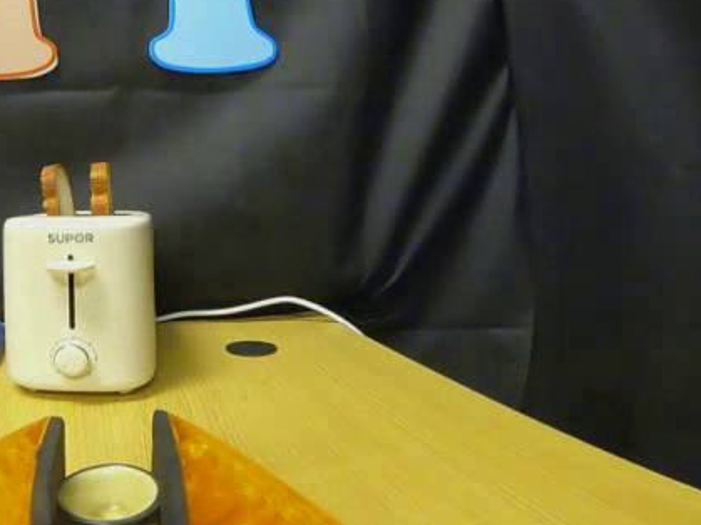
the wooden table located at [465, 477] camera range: 339 mm.
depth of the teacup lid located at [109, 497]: 112 mm.
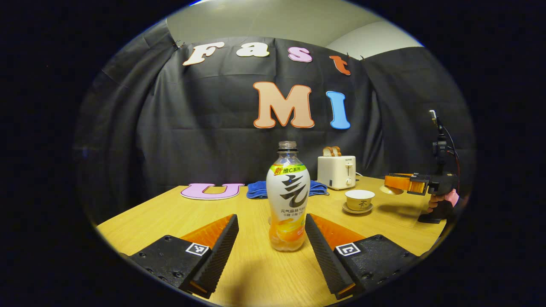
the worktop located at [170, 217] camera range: 278 mm.
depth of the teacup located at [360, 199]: 295 mm.
